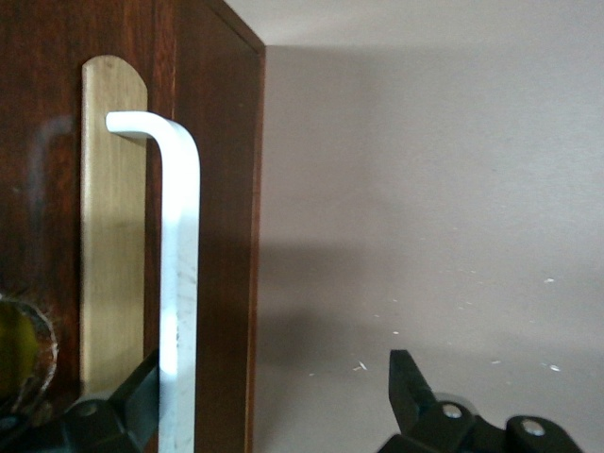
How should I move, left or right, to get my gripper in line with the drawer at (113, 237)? left
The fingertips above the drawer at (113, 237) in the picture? no
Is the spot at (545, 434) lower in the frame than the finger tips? yes
